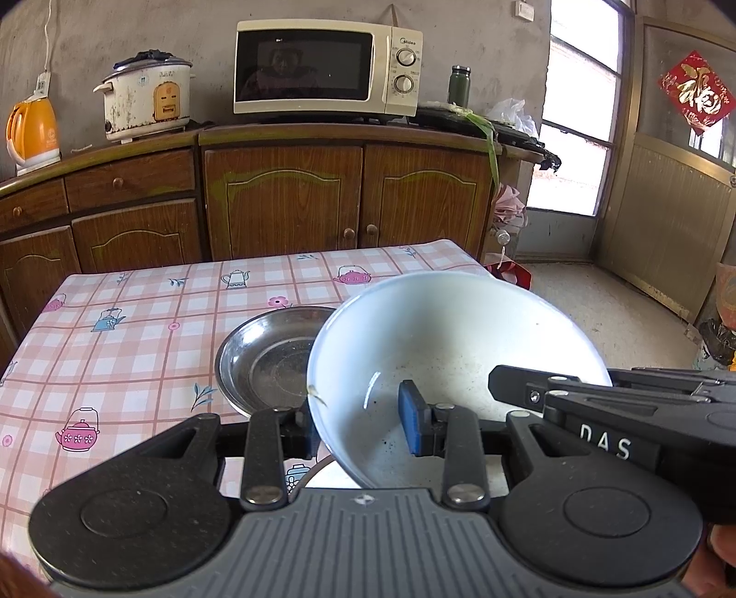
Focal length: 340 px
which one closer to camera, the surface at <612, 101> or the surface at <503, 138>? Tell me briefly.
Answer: The surface at <503, 138> is closer to the camera.
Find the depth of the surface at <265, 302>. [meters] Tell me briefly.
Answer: Looks like 0.525m.
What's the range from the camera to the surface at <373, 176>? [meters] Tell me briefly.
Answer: It's roughly 0.773m from the lens.
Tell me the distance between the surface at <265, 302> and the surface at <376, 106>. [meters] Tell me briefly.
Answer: Estimated: 0.568m.
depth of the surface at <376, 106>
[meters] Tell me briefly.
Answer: It's about 0.739m away.
